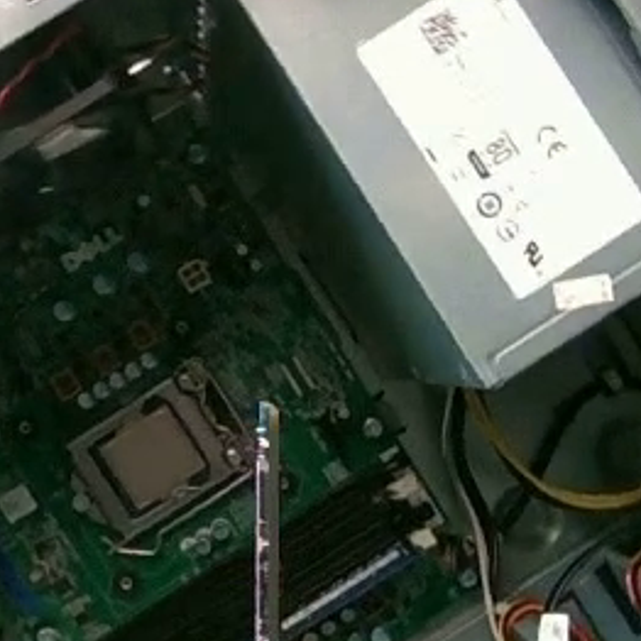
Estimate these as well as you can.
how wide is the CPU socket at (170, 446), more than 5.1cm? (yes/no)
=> yes
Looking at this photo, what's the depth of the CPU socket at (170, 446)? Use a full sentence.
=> Relative to the camera, the CPU socket at (170, 446) sits at a depth of 389mm.
